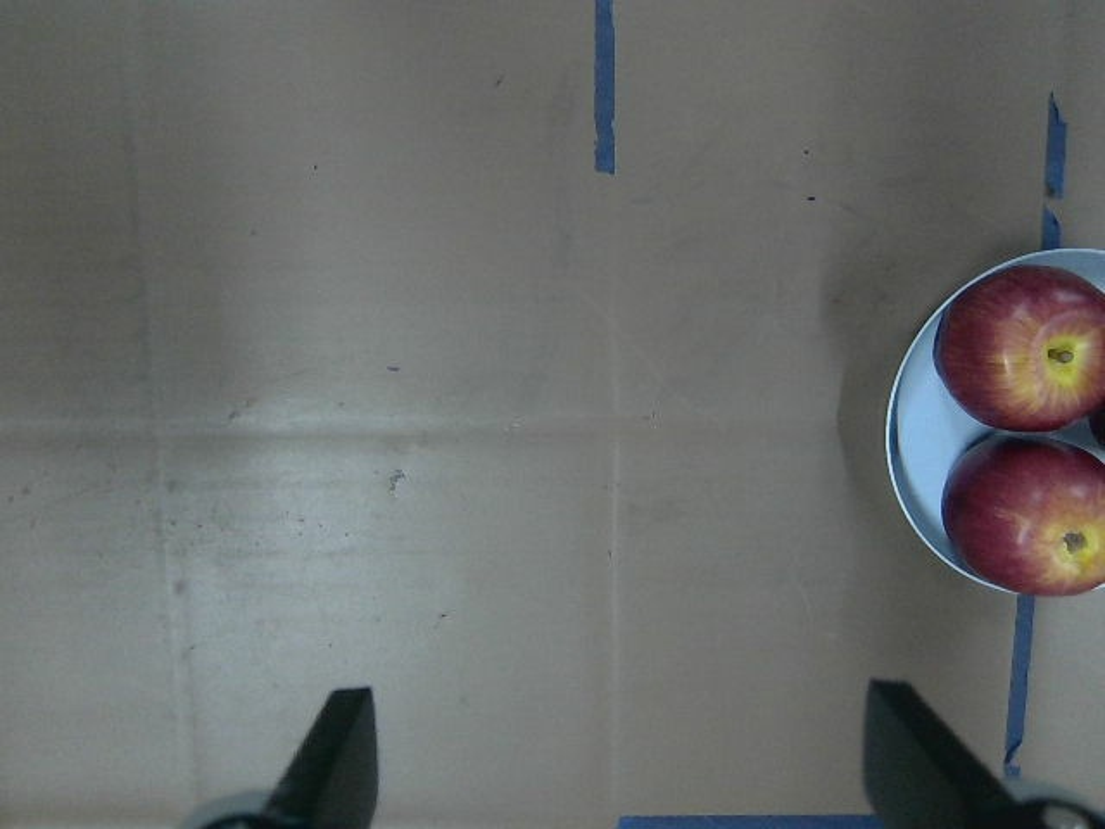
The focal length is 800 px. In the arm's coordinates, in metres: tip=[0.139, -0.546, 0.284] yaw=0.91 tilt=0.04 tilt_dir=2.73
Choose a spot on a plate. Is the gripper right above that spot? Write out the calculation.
Plate: at (929, 430)
Going straight down, the gripper lands at: (585, 484)
Error right in the picture ≈ 0.183 m
Error up in the picture ≈ 0.027 m
Picture right, in the arm's axes = (cos(yaw), sin(yaw)) = (cos(0.91), sin(0.91)) = (0.614, 0.790)
Picture up, in the arm's axes = (-sin(yaw), cos(yaw)) = (-0.790, 0.614)
Move = error right × picture right + error up × picture up = 0.183 × (0.614, 0.790) + 0.027 × (-0.790, 0.614) = (0.091, 0.161) m
Target = tip + move = (0.139, -0.546) + (0.091, 0.161) = (0.230, -0.385) m
Distance to move = √(0.091² + 0.161²) = 0.185 m
Lined up (within 0.02 m)? 0.185 ≥ 0.02, so no
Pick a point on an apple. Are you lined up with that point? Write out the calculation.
Apple: at (1019, 354)
Going straight down, the gripper lands at: (585, 484)
Error right in the picture ≈ 0.195 m
Error up in the picture ≈ 0.067 m
Picture right, in the arm's axes = (cos(yaw), sin(yaw)) = (cos(0.91), sin(0.91)) = (0.614, 0.790)
Picture up, in the arm's axes = (-sin(yaw), cos(yaw)) = (-0.790, 0.614)
Move = error right × picture right + error up × picture up = 0.195 × (0.614, 0.790) + 0.067 × (-0.790, 0.614) = (0.067, 0.195) m
Target = tip + move = (0.139, -0.546) + (0.067, 0.195) = (0.206, -0.351) m
Distance to move = √(0.067² + 0.195²) = 0.206 m
Lined up (within 0.02 m)? 0.206 ≥ 0.02, so no
